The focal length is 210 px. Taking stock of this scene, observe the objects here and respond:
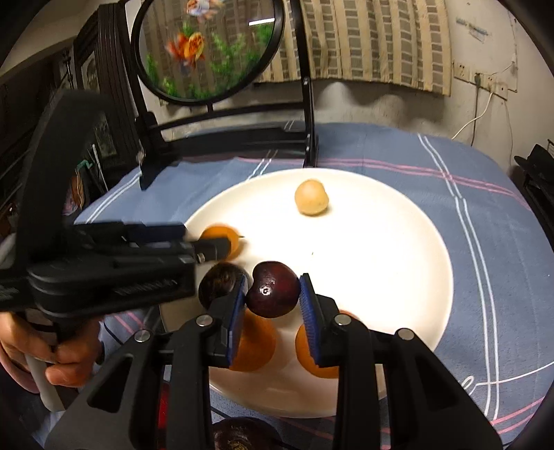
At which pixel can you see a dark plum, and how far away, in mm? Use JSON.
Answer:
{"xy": [273, 289], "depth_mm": 109}

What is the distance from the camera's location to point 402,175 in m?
0.260

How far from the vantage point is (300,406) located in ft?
0.284

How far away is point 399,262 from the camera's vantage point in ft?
0.553

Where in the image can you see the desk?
(485, 208)

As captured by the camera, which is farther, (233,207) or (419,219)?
(233,207)

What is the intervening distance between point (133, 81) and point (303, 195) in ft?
1.394

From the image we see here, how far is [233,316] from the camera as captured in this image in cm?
8.0

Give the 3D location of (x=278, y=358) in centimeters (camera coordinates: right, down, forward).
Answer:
(0.3, 9.2, 12.9)

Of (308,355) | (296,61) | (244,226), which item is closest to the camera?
(308,355)

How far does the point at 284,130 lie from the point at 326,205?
169 millimetres

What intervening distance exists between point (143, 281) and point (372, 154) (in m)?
0.354

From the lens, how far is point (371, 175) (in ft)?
0.894

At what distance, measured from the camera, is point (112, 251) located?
0.077m

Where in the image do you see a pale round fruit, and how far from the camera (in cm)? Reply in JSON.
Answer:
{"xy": [311, 197], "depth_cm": 22.3}

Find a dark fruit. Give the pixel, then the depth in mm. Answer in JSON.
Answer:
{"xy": [218, 282], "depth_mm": 155}

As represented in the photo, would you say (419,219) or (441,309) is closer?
(441,309)

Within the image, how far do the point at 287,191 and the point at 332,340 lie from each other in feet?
0.676

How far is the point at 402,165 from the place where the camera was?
0.912 ft

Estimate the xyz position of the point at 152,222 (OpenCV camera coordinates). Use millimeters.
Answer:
(-177, -5, 273)

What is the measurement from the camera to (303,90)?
0.264 metres
